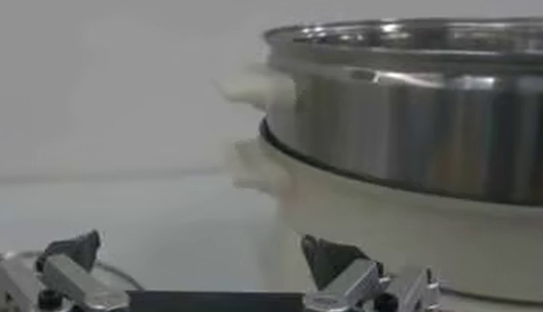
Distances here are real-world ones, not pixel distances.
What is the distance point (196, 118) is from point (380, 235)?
427mm

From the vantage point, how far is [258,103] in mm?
323

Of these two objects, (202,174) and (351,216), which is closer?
(351,216)

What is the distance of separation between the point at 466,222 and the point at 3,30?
0.569 metres

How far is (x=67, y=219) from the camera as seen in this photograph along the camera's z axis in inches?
22.60

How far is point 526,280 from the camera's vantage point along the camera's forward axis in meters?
0.288

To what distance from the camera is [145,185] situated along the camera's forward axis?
2.204 ft

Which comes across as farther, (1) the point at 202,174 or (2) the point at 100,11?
(1) the point at 202,174

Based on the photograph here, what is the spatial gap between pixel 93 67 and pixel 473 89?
49.9 centimetres

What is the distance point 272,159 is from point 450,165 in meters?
0.117

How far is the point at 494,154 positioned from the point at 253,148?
16.6 centimetres

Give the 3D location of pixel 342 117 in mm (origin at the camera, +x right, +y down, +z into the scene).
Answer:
(39, -22, 302)

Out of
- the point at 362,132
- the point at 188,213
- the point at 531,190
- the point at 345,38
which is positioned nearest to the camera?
the point at 531,190

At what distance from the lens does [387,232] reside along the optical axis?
0.303 metres

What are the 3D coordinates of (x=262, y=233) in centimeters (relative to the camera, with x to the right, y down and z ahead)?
(-1.1, 8.0, 54.6)

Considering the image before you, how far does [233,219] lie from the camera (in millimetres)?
579

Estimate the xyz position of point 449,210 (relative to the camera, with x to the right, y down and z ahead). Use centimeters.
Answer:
(8.9, 2.7, 28.4)

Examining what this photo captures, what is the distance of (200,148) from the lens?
0.704m

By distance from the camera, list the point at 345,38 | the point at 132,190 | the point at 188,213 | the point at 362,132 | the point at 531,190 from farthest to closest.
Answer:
1. the point at 132,190
2. the point at 188,213
3. the point at 345,38
4. the point at 362,132
5. the point at 531,190

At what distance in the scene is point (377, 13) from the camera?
0.708 meters

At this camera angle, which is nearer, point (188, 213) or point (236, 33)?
point (188, 213)

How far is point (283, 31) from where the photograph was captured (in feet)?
1.405

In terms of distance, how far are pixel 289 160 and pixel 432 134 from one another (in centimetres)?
9.1
